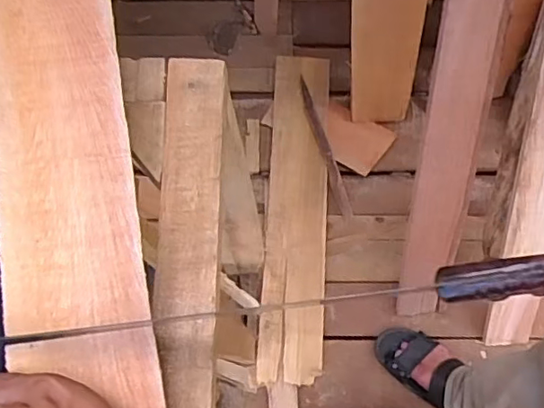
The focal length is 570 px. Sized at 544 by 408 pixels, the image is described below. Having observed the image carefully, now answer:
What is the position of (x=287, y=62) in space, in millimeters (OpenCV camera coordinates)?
(36, -321, 1289)

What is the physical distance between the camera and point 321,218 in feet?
3.948

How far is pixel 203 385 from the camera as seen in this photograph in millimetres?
406

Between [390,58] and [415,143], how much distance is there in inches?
8.38

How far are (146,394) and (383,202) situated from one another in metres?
0.925

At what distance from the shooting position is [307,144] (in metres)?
1.238

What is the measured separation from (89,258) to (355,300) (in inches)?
33.38

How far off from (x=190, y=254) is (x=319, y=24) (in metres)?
1.061

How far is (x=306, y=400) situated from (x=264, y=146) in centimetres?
54.1

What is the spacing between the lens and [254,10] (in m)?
1.355

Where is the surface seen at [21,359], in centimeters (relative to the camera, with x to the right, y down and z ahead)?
(-16.1, 10.0, 36.3)

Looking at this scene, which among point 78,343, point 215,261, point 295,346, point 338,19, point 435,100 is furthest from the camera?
point 338,19

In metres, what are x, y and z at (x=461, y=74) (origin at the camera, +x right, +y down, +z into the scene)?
(0.273, -0.187, 0.817)

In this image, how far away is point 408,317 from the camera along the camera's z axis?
1.153 meters

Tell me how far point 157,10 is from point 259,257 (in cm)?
67.0

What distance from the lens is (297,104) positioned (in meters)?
1.253

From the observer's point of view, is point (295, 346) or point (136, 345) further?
point (295, 346)

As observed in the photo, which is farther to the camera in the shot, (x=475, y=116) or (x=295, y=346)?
(x=295, y=346)

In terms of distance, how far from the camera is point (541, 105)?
0.779 meters

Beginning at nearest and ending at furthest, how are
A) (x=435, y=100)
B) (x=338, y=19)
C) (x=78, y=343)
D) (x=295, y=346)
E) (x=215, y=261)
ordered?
(x=78, y=343), (x=215, y=261), (x=435, y=100), (x=295, y=346), (x=338, y=19)

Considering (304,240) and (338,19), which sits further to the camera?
(338,19)

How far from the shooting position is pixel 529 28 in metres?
1.139

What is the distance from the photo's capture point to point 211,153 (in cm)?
45.8
